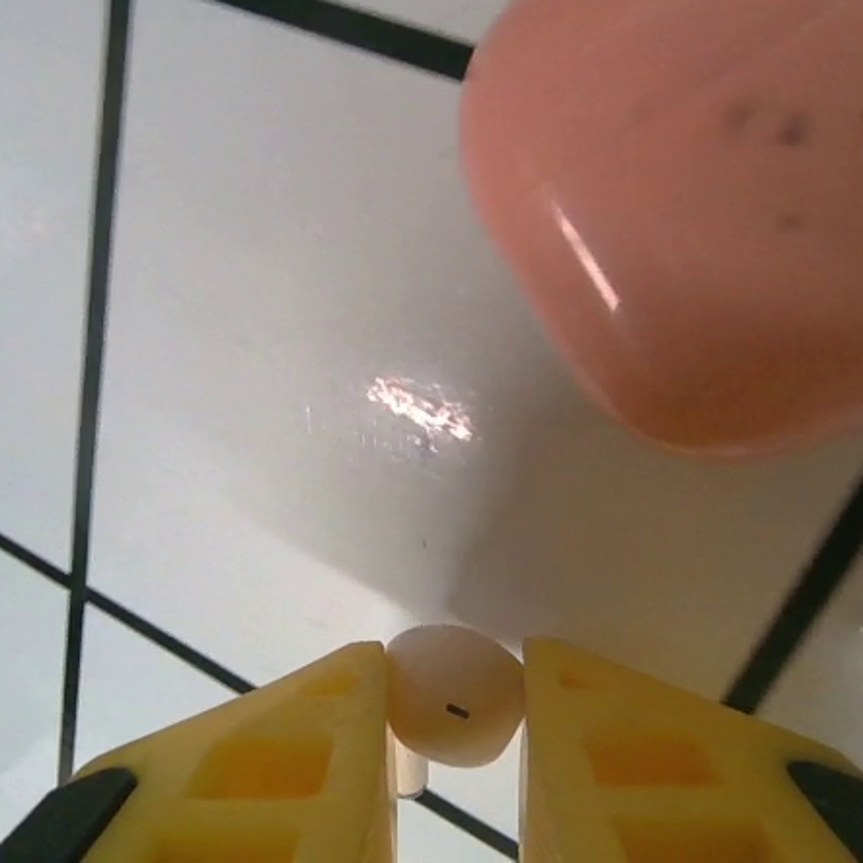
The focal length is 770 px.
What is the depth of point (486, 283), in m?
0.086
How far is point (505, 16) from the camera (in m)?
0.064
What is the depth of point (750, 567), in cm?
8.5
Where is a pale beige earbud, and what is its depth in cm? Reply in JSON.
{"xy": [454, 692], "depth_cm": 8.3}
